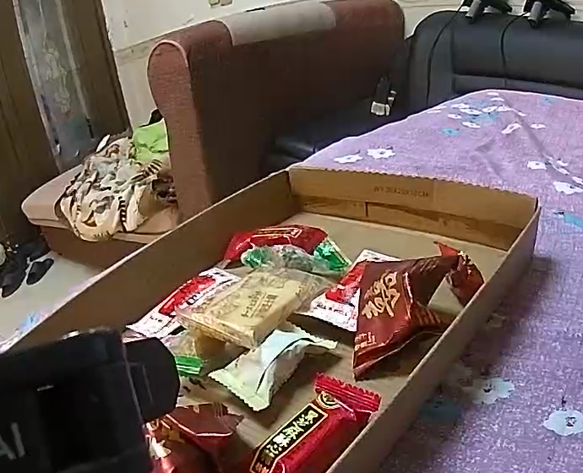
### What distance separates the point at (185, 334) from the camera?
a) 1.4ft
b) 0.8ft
b

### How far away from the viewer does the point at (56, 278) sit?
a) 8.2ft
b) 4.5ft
a

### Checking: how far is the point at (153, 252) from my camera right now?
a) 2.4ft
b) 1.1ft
b

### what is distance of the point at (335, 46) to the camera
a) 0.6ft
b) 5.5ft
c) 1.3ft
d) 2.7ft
b

